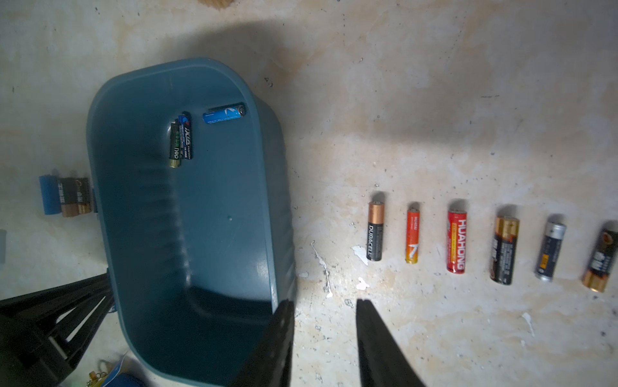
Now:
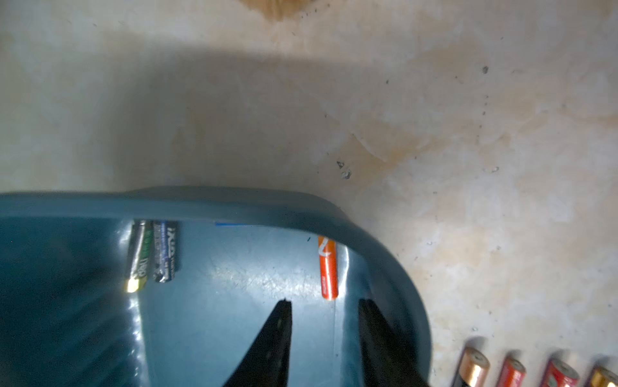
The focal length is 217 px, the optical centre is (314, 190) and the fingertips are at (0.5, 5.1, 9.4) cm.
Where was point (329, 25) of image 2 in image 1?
[250, 4]
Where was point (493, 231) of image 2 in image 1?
[371, 105]
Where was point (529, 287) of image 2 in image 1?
[411, 145]
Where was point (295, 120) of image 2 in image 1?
[240, 59]
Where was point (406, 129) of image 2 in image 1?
[299, 48]
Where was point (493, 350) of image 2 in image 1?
[395, 202]
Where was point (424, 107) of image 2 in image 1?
[307, 32]
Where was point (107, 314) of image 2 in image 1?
[163, 181]
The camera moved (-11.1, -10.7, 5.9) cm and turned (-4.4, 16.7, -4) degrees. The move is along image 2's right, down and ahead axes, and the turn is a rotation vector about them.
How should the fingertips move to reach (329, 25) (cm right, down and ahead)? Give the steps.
In image 1: (250, 4)
Lens distortion: small
Without the rotation = (250, 4) rotated by (4.4, -16.7, 4) degrees = (181, -65)
Shift in x = 181 - 329 = -148 px
Pixels from centre = 181 - 314 = -133 px
Depth = (focal length * move right - pixels from centre * move ahead) / shift = (217 * (-11.1) - (-133) * 5.9) / (-148) = (-2408.7 - (-784.7)) / (-148) = -1624 / (-148) = 11.0 cm
Right of the camera ~ 0.7 cm
Down from the camera ~ -7.8 cm
From the fingertips = (right, down, depth) - fingertips = (0.7, -7.8, 11.0) - (0.5, 5.1, 9.4) = (0.2, -12.9, 1.6) cm
Would the fingertips close on that exact spot? no
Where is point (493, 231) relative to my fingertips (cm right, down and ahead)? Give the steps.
In image 1: (371, 105)
Lens distortion: small
Without the rotation = (371, 105) rotated by (4.4, -16.7, 4) degrees = (314, 91)
Shift in x = 314 - 493 = -179 px
Pixels from centre = 314 - 314 = 0 px
Depth = (focal length * move right - pixels from centre * move ahead) / shift = (217 * (-11.1) - 0 * 5.9) / (-179) = (-2408.7 - 0) / (-179) = -2408.7 / (-179) = 13.5 cm
Right of the camera ~ 11.1 cm
Down from the camera ~ 2.4 cm
From the fingertips = (right, down, depth) - fingertips = (11.1, 2.4, 13.5) - (0.5, 5.1, 9.4) = (10.6, -2.7, 4.1) cm
Would the fingertips close on that exact spot? no
